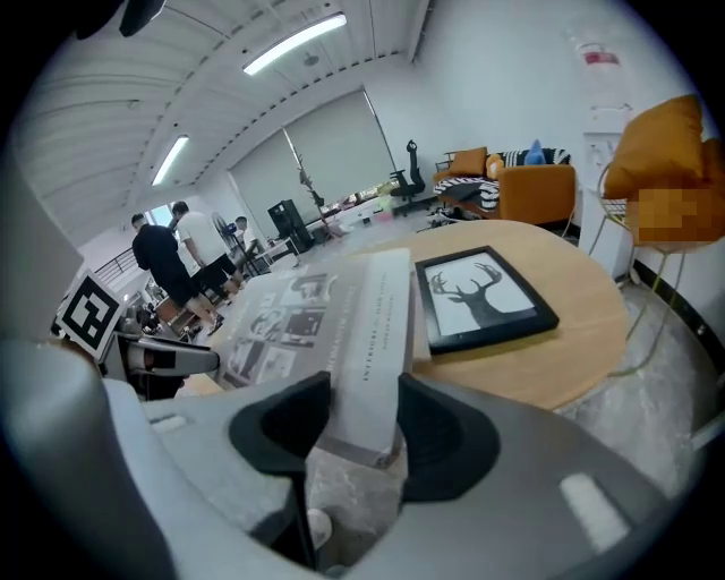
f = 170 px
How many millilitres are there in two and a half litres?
2,500 millilitres

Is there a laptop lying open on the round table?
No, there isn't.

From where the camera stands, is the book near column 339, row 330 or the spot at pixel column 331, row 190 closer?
The book near column 339, row 330.

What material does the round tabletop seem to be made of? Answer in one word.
Wood

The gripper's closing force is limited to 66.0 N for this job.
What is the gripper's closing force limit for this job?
66.0 N

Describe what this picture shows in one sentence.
A gripper reaches toward a thick book on a round table beside a framed deer picture, in a bright room with people and orange seating in the background.

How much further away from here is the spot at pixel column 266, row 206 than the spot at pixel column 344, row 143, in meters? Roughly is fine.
0.7 metres.

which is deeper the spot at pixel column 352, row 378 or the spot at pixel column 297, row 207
The spot at pixel column 297, row 207.

